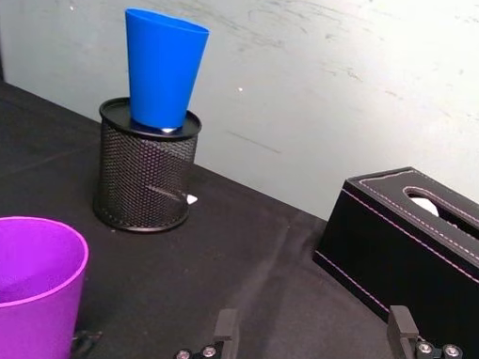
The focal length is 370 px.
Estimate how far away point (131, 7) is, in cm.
72.6
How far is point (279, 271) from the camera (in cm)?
34.8
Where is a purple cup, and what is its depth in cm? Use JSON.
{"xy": [28, 304], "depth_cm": 14.7}
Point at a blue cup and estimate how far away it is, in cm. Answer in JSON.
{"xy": [163, 69], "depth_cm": 27.9}
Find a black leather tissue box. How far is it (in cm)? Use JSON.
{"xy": [447, 247], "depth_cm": 27.8}
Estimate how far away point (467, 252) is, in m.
0.279
